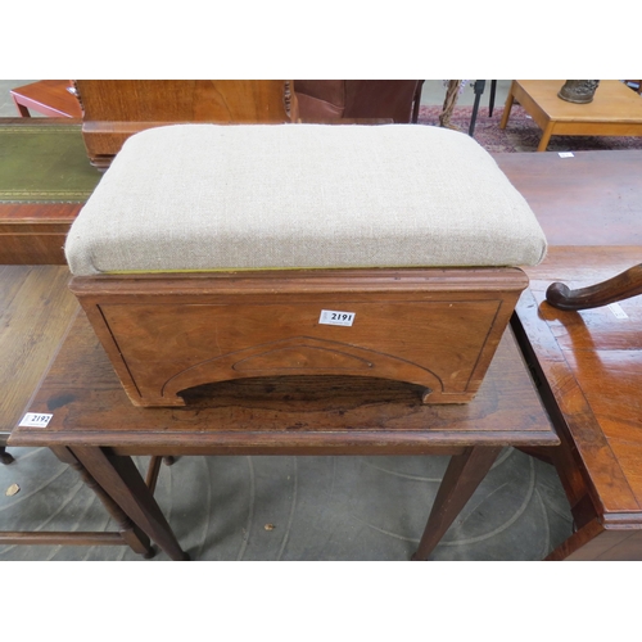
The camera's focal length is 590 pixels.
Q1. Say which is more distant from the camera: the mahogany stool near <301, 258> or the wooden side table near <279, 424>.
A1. the wooden side table

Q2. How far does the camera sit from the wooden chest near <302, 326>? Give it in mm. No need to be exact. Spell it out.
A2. seven hundred forty-three millimetres

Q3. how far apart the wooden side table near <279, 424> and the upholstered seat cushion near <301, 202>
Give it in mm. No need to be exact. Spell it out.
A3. three hundred thirty-eight millimetres

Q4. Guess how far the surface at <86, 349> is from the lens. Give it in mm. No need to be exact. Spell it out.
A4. nine hundred thirty-one millimetres

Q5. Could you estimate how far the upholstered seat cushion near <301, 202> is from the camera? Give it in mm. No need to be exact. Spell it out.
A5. six hundred seventy-five millimetres

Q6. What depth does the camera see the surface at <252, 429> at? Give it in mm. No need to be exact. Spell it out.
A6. eight hundred forty-four millimetres

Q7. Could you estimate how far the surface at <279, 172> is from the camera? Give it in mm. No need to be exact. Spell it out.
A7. seven hundred nineteen millimetres

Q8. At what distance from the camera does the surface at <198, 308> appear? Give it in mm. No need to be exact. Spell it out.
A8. seven hundred nineteen millimetres

